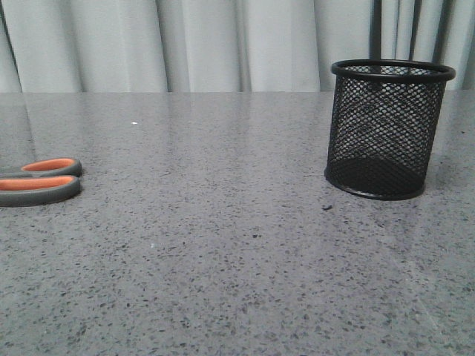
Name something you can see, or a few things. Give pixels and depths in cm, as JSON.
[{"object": "orange and grey scissors", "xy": [47, 181], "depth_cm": 30.2}, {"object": "grey curtain backdrop", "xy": [47, 46], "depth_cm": 63.8}, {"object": "black mesh pen bucket", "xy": [384, 113], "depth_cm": 26.3}, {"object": "black metal stand frame", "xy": [375, 44], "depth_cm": 76.5}]
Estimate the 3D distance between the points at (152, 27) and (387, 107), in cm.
49.6
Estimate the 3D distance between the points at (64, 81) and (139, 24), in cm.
17.7
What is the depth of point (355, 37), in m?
0.67
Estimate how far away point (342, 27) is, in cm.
67.1
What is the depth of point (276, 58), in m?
0.65
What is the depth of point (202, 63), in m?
0.65
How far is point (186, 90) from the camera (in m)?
0.71
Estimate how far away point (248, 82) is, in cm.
72.2
